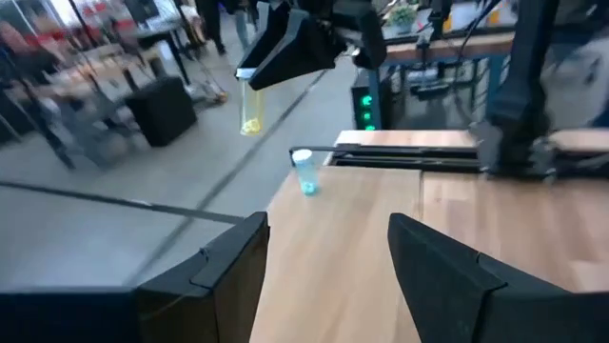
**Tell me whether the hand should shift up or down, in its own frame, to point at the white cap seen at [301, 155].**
down

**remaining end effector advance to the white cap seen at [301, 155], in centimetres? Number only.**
29.9

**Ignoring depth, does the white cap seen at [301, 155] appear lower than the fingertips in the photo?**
no

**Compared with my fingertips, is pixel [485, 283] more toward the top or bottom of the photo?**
bottom

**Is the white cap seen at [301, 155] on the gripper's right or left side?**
left

